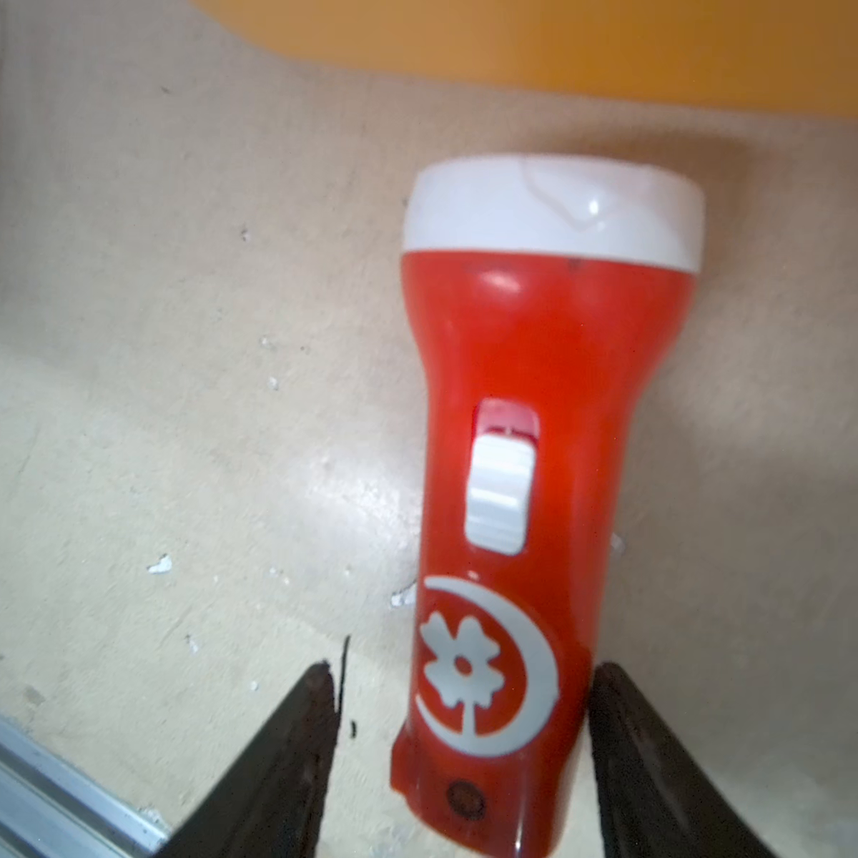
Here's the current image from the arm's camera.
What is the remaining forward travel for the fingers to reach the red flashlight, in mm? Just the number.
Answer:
7
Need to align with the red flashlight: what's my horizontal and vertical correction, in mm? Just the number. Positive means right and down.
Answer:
(12, -77)
